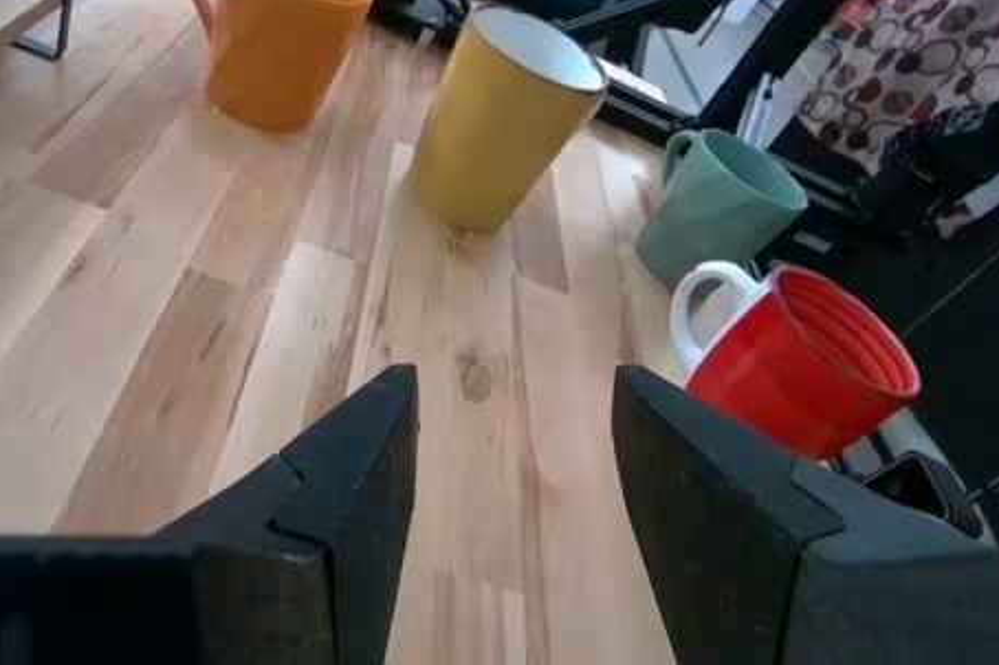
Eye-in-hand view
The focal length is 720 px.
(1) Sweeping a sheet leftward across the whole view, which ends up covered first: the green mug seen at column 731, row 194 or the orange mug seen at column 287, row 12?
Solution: The green mug
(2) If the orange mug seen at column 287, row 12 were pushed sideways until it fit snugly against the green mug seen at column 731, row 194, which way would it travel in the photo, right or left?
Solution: Right
